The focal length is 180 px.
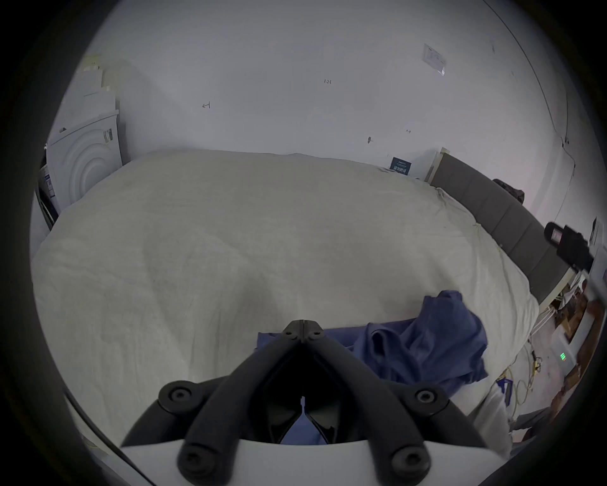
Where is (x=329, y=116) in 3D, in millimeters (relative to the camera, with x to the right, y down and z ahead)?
(147, -718, 848)

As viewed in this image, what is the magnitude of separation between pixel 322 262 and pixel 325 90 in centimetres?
95.9

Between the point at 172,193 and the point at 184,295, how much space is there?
359 mm

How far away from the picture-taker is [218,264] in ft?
0.939

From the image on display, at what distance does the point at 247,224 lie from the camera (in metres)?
0.380

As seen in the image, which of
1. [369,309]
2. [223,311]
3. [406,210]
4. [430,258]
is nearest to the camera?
[223,311]

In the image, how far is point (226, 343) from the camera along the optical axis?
197 mm

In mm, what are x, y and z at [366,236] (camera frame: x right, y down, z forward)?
(157, -17, 429)

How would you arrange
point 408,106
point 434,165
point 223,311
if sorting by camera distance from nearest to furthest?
point 223,311 < point 408,106 < point 434,165

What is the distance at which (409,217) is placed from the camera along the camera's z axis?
572 mm

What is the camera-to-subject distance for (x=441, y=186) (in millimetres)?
979

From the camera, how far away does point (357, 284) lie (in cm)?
31.3

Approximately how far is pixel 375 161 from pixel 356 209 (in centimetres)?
76.9

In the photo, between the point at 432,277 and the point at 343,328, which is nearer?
the point at 343,328

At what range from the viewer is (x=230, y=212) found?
1.313ft

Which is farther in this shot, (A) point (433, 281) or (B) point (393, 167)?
(B) point (393, 167)

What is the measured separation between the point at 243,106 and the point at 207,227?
0.820 m

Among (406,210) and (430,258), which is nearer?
(430,258)

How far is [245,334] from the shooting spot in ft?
0.702

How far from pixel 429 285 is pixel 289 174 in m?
0.587

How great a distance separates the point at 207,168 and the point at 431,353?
32.96 inches

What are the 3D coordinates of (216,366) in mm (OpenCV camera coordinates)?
(-108, 152, 171)

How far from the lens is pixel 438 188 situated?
967 millimetres
